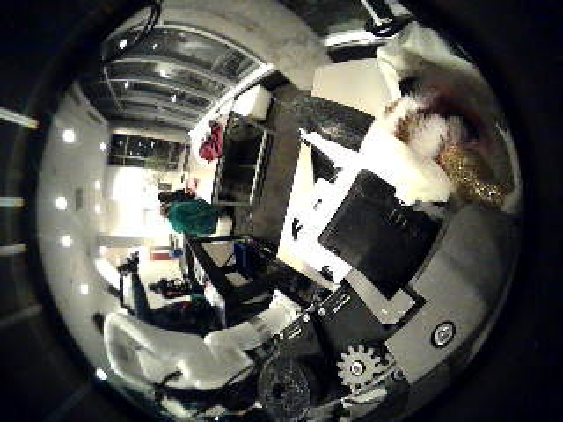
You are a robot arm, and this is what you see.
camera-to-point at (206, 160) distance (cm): 127.2
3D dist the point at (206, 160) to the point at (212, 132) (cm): 30.4
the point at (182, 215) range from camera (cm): 156.7
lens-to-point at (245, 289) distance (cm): 61.7
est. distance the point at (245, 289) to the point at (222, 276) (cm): 17.3
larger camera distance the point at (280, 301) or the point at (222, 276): point at (222, 276)
